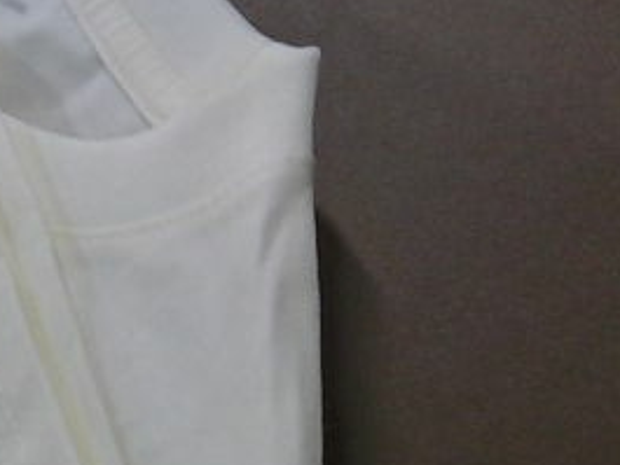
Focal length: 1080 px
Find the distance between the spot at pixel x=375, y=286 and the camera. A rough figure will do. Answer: About 24 cm.
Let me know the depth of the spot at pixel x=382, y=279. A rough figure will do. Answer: About 24 cm.
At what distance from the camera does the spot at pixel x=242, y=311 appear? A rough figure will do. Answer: About 20 cm.
